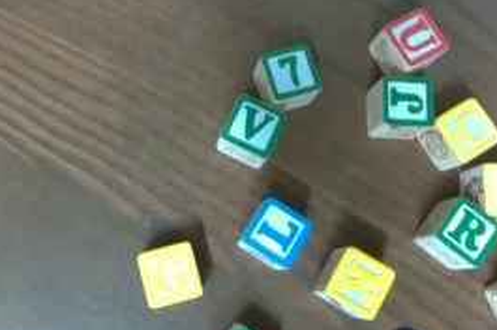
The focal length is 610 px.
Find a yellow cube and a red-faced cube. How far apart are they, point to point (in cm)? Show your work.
Yellow cube: at (169, 278), depth ≈ 33.1 cm
Red-faced cube: at (407, 45), depth ≈ 36.2 cm
Gap in the image plane ≈ 19.3 cm
Depth gap = 36.2 - 33.1 = 3.1 cm
Total distance = sqrt(gap in the image plane^2 + depth gap^2) = sqrt(19.3^2 + 3.1^2) = 19.5 cm
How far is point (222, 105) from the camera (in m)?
0.383
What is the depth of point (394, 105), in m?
0.354
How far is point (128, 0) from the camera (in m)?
0.397
